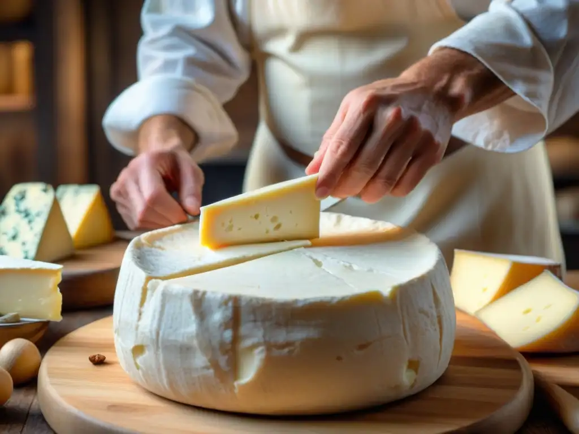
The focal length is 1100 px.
How much more distant than the surface at (155,337) is the surface at (173,172)? Measure in cm. No need to be exact. Just the number.
30
Calculate the distance from the surface at (155,337) to the yellow cheese wedge at (263,216). Measure in cm. No need to be exact. Just the number.
17
Which is closer to the camera if you compare the surface at (314,124) and the yellow cheese wedge at (263,216)?
yellow cheese wedge at (263,216)
Please tell me the depth of the surface at (406,38) as seen from the camera. Measure in cm. No need to be exact. Just the number.
125
